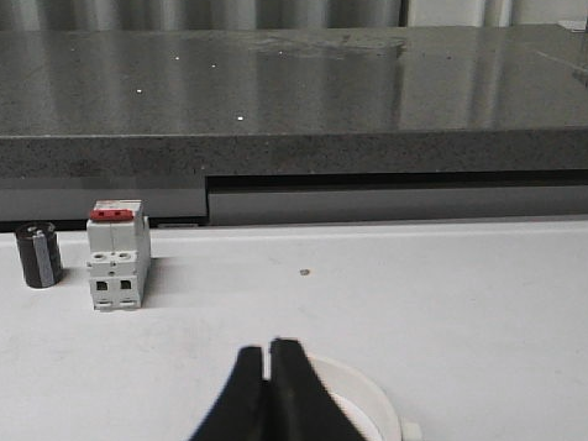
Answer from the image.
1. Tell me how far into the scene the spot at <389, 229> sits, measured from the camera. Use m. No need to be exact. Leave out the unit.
0.59
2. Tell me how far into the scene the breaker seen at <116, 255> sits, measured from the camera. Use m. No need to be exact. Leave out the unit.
0.45
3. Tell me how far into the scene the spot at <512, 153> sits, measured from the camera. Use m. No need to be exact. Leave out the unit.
0.57
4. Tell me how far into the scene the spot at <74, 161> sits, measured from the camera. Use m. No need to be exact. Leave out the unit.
0.54
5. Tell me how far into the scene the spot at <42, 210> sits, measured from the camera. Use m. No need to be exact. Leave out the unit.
0.57
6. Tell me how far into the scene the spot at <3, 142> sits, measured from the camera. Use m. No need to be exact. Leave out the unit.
0.52
